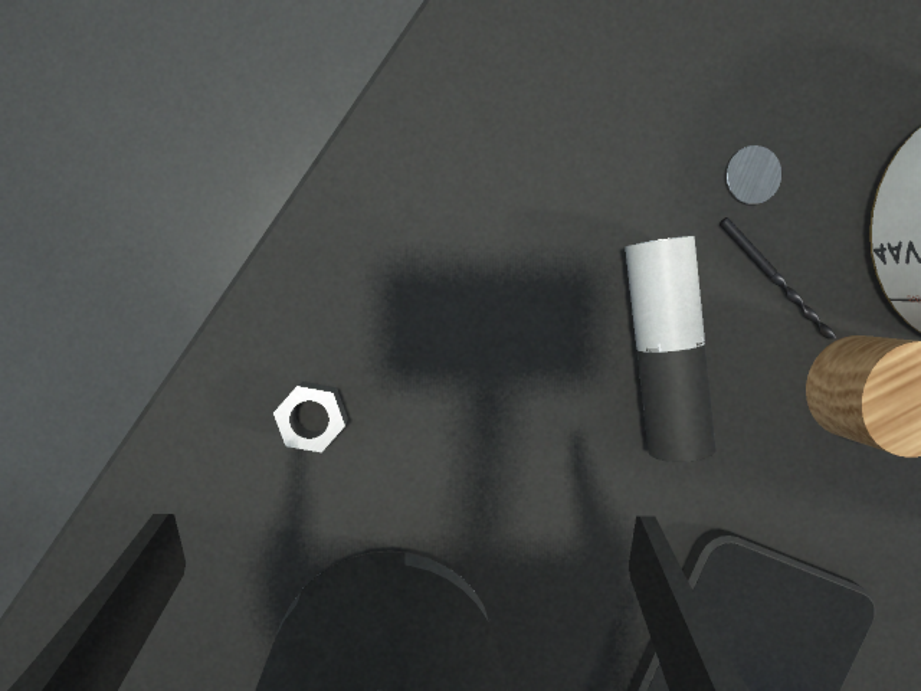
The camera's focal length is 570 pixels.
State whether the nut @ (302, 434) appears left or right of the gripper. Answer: left
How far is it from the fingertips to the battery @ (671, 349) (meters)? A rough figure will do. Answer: ~0.11 m
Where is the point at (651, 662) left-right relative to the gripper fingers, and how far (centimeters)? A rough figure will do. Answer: right 8 cm
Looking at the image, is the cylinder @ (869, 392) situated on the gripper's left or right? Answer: right
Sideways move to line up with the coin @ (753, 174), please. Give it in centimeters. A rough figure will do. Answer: right 11 cm
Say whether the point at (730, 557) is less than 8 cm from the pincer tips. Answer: no
